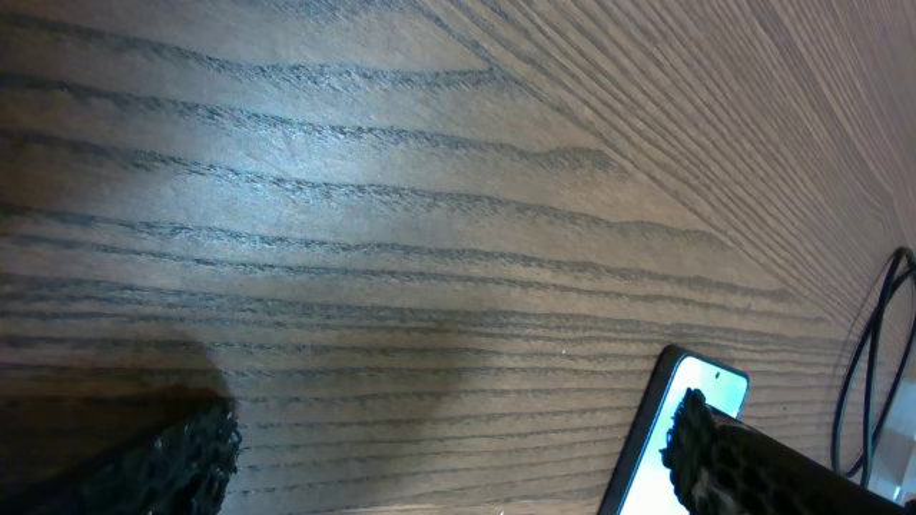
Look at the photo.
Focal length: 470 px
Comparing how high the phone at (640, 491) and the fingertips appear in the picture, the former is lower.
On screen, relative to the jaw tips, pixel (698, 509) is lower.
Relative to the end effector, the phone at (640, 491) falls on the right.
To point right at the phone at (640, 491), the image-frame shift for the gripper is down.
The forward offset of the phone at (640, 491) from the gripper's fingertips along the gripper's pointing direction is 6 centimetres.
